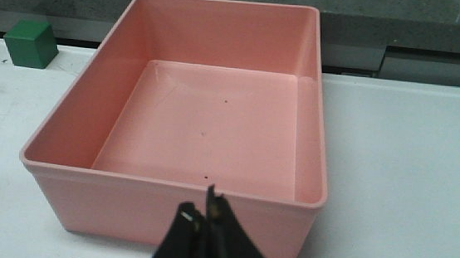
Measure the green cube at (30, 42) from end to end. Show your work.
Real size ≈ 7.5 cm
Opposite edges: (23, 19), (39, 68)
Size in the image = √((39 - 23)² + (68 - 19)²) = 52 px
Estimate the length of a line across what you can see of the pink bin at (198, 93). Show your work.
Real size ≈ 23.7 cm
Opposite edges: (48, 116), (323, 138)
Size in the image = √((323 - 48)² + (138 - 116)²) = 276 px
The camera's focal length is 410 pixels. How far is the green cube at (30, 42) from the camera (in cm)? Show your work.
Depth = focal length · real size / size in the image = 410 · 7.5 / 52 = 59.1 cm
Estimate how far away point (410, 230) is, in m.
0.39
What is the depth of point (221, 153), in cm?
46.1
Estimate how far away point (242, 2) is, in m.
0.52
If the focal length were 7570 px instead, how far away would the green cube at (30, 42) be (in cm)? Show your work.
Depth = focal length · real size / size in the image = 7570 · 7.5 / 52 = 1091.8 cm
